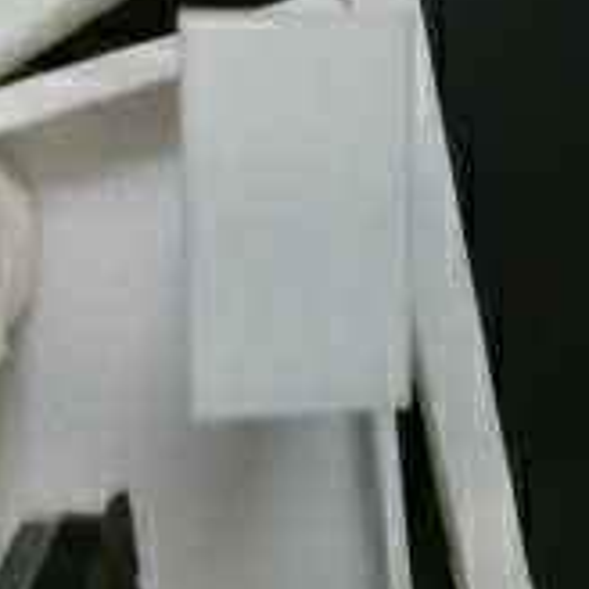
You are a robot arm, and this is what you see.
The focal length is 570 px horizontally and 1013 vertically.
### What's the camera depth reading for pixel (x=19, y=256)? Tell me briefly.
Pixel (x=19, y=256) appears at a camera distance of 18.6 centimeters.

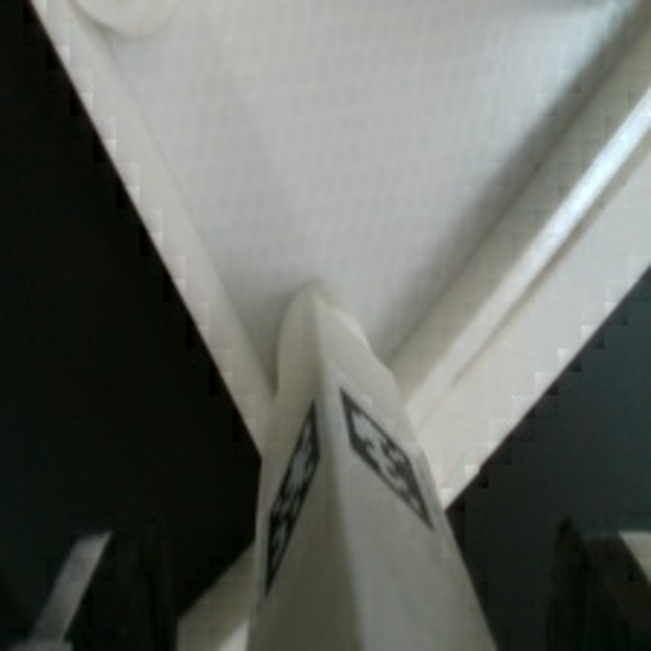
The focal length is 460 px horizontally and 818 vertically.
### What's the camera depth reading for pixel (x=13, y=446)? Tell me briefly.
Pixel (x=13, y=446) appears at a camera distance of 17.3 centimeters.

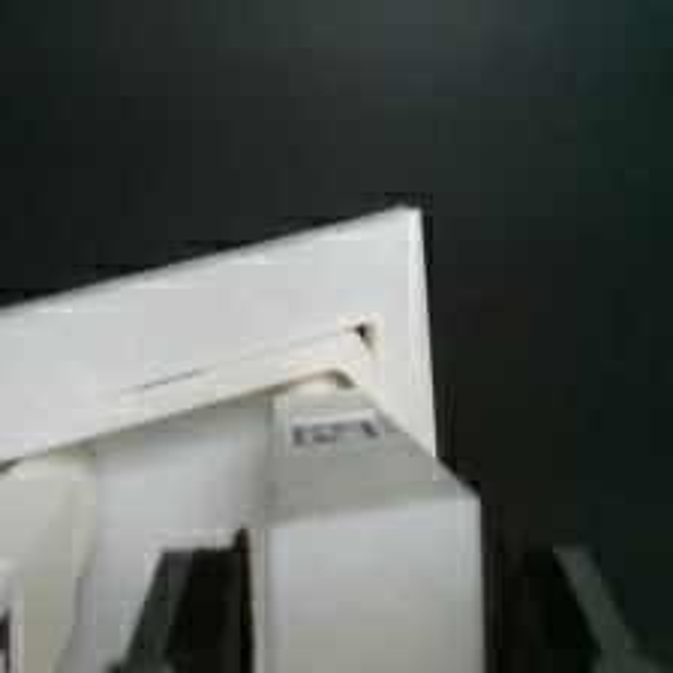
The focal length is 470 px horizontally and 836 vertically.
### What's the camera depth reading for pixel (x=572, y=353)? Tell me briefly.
Pixel (x=572, y=353) appears at a camera distance of 21.4 centimeters.

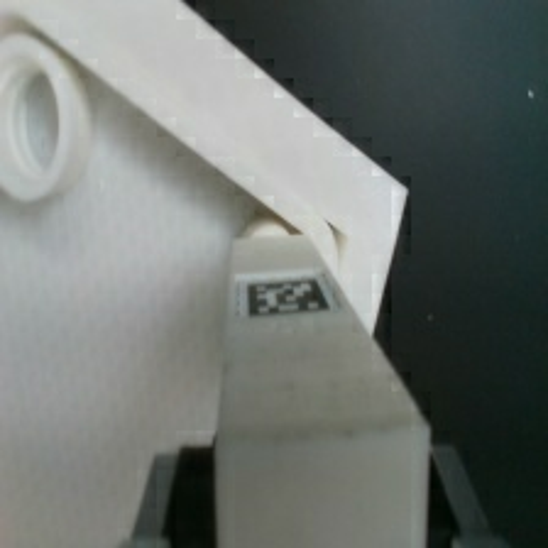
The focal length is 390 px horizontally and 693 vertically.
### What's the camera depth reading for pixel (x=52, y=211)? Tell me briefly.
Pixel (x=52, y=211) appears at a camera distance of 17.6 centimeters.

